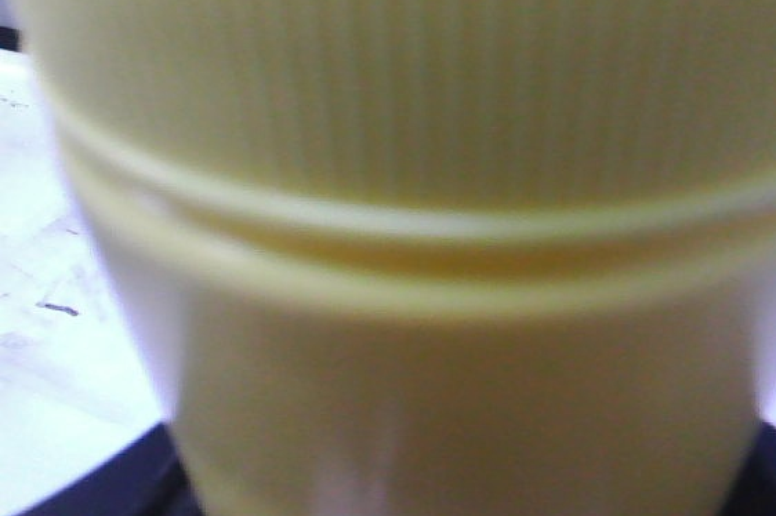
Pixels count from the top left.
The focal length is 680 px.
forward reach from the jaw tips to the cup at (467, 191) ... 4.0 centimeters
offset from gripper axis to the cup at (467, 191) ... right: 0.3 centimeters; up: 2.4 centimeters
